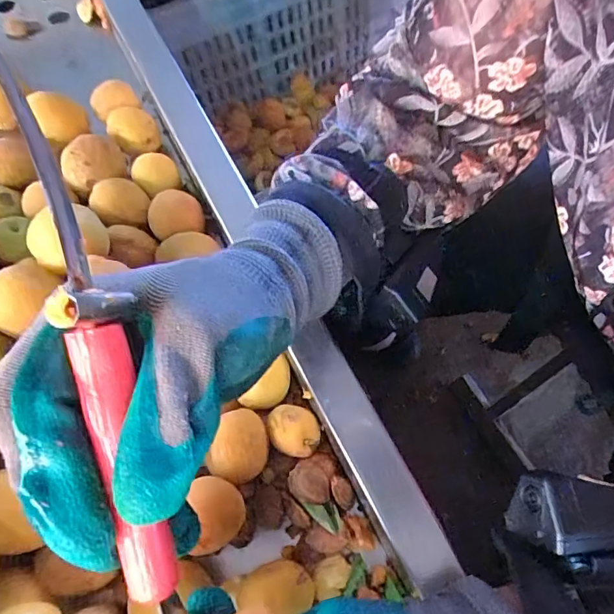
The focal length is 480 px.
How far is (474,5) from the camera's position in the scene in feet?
0.78

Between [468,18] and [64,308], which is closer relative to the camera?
[64,308]

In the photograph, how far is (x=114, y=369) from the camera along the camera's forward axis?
0.502ft

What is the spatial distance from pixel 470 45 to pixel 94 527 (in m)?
0.27

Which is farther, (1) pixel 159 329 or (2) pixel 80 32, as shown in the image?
(2) pixel 80 32

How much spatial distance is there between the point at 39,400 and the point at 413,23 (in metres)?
0.27

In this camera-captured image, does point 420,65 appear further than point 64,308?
Yes

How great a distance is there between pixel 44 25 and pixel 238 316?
0.46 meters

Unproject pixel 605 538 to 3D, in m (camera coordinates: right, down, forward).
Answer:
(0.124, 0.096, 0.179)

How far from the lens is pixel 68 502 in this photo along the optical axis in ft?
0.47

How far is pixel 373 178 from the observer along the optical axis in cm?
27.2

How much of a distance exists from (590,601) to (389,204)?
21.4cm

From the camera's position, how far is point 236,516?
25.4cm

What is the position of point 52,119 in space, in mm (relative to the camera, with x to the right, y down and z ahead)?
(-188, -137, 395)

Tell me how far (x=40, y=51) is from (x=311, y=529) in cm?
48.4

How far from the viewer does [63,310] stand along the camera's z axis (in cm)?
13.4

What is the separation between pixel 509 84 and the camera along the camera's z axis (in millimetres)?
260

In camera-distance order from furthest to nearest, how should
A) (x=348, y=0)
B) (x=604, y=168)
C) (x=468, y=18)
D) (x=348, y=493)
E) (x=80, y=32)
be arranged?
(x=348, y=0), (x=80, y=32), (x=348, y=493), (x=468, y=18), (x=604, y=168)

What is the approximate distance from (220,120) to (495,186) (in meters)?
0.54

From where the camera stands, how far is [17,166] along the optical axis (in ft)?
1.25

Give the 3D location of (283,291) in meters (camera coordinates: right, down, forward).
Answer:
(-0.009, -0.005, 0.206)

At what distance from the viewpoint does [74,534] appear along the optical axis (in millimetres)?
142

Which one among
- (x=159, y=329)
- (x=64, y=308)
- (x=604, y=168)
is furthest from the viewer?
(x=604, y=168)
